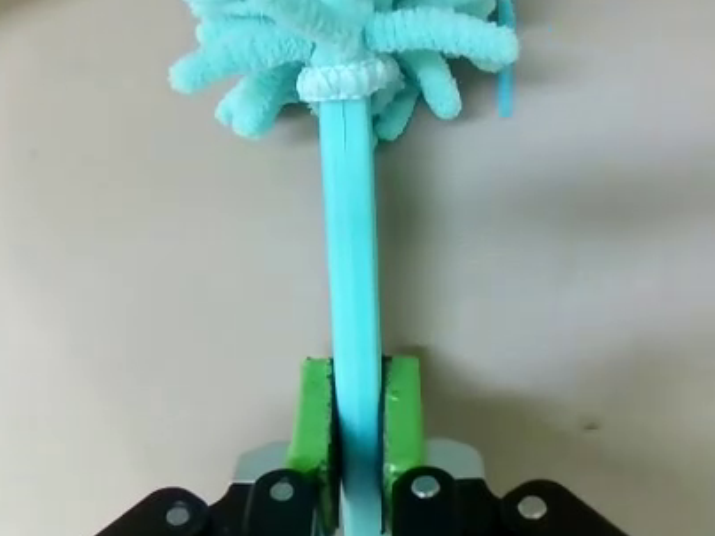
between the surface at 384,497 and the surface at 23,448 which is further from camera surface at 23,448
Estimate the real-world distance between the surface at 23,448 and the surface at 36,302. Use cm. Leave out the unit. 5.9
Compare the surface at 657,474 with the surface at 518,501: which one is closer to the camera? surface at 518,501
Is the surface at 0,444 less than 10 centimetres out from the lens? no
